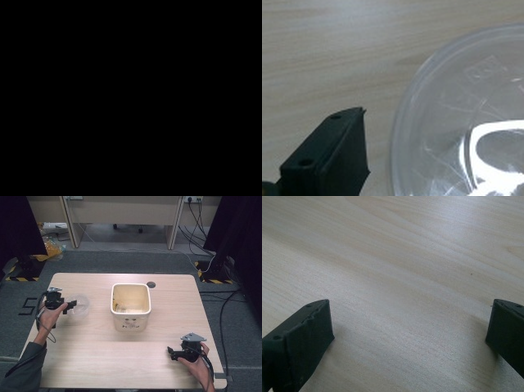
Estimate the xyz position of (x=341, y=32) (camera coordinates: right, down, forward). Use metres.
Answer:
(-0.034, -0.044, 0.219)

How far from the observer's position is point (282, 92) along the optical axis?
194 millimetres

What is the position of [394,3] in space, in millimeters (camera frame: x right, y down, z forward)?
(2, -70, 234)

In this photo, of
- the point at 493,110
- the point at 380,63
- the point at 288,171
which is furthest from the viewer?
the point at 380,63

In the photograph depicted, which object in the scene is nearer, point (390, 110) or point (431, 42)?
point (390, 110)

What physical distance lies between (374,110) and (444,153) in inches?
1.91

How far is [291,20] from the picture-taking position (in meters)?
0.225

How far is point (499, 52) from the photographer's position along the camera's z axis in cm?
20.7

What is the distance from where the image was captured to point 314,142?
81mm

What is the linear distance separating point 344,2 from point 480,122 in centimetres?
13.2

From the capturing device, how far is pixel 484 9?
232mm

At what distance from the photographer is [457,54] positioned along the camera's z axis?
0.204 metres

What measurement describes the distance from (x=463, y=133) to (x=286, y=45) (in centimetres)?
12.6

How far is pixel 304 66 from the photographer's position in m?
0.204

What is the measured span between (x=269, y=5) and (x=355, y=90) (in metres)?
0.095

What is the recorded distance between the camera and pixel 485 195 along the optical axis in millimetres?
157

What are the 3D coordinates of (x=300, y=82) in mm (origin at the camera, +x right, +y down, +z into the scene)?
(-55, -9, 198)

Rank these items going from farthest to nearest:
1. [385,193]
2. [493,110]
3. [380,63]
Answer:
1. [380,63]
2. [493,110]
3. [385,193]

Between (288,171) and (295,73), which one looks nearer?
(288,171)

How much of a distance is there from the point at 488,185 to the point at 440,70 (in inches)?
2.96

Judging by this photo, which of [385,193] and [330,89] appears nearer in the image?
[385,193]

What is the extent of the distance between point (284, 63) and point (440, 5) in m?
0.117

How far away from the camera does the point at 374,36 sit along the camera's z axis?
0.217 m
